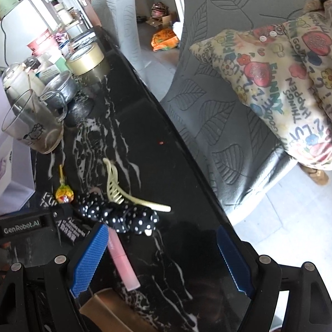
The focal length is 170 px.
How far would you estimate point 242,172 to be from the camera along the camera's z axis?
31.4 cm

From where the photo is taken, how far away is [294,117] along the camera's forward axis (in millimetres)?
139

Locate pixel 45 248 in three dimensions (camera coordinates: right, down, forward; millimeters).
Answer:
(-193, 128, 197)

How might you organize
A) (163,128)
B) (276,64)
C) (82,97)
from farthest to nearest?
(82,97), (163,128), (276,64)

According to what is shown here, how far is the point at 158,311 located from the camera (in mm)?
138

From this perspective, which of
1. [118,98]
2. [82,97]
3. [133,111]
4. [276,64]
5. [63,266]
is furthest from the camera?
[82,97]

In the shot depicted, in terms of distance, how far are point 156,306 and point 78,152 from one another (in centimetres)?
25.0

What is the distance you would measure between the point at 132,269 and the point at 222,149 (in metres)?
0.288

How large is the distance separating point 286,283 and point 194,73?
43.0 centimetres

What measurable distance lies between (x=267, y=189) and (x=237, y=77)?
229mm

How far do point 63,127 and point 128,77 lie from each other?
0.544 feet

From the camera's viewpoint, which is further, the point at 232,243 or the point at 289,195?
the point at 289,195

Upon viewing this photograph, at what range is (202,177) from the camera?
0.198m

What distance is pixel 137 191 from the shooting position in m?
0.203

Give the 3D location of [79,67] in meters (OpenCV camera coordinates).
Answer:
(-0.228, -0.268, 0.359)

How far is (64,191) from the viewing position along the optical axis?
202 millimetres

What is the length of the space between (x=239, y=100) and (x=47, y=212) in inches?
12.94

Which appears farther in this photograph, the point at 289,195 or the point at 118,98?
the point at 289,195

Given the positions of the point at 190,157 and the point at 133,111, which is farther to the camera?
the point at 133,111

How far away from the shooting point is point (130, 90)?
289mm

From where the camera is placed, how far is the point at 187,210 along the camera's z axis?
0.596 feet

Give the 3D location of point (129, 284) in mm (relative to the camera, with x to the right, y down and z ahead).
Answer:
(-39, 127, 147)

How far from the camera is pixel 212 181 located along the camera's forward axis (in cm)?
39.8
